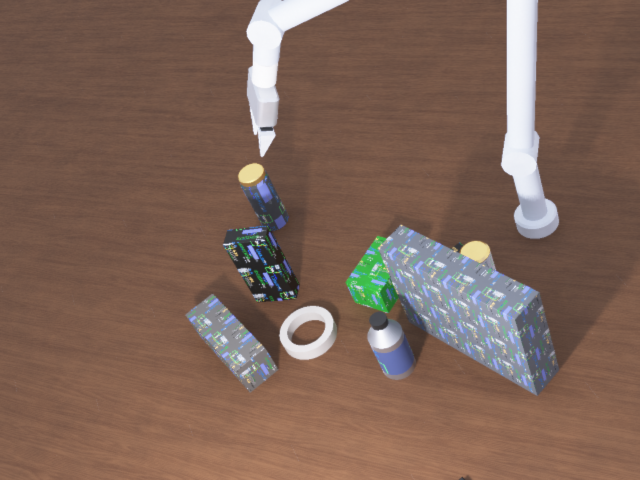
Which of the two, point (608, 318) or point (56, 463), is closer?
point (608, 318)

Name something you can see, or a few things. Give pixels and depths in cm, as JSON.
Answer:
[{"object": "bottle", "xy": [390, 347], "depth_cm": 158.2}, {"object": "jar", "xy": [263, 196], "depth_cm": 192.7}]

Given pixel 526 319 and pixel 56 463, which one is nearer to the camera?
pixel 526 319

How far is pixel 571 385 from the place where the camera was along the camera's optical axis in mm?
1531

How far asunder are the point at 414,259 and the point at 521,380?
0.861ft

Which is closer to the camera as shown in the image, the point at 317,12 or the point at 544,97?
the point at 317,12

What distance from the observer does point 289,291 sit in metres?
1.836

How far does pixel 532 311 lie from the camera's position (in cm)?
142.1

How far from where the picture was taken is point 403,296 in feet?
5.425

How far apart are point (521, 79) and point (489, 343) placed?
1.391ft

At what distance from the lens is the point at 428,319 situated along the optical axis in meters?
1.645

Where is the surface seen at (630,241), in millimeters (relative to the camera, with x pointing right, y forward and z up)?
(552, 1685, -3)

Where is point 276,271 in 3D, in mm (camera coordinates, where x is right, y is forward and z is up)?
(-82, 1795, -60)

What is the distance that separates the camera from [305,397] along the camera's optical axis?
168.7cm

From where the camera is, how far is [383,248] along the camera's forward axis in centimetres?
157.5

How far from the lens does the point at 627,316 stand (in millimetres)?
1583

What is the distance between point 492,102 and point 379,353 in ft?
2.365

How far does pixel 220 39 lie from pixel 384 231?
0.957 metres
